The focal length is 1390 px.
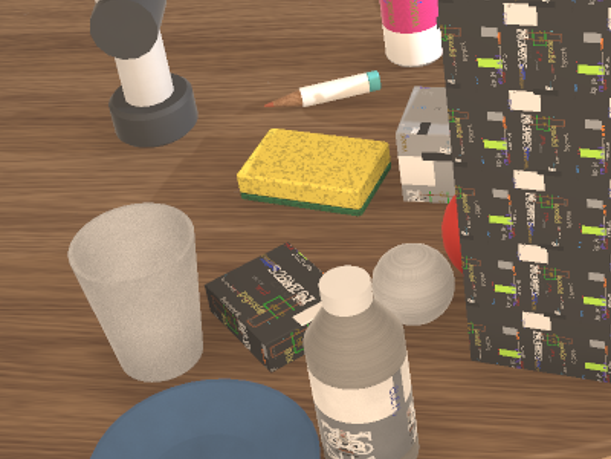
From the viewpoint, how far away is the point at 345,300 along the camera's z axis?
79.2 centimetres

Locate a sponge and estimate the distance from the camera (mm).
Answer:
(315,172), 1092 mm

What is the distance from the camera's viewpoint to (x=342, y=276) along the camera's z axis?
0.808 metres

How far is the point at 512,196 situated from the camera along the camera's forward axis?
0.839 metres

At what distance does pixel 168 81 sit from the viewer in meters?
1.190

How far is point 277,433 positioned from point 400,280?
0.135m

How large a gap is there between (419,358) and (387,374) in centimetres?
13.6

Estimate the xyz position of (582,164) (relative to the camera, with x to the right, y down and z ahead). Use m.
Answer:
(0.158, -0.037, 0.806)

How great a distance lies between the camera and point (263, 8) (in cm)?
136.6

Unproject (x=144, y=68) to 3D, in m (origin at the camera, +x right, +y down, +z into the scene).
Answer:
(-0.136, -0.136, 1.165)

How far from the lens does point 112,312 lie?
91.7 cm

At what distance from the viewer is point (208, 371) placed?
96.6 centimetres

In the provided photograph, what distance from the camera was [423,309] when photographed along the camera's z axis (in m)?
0.943
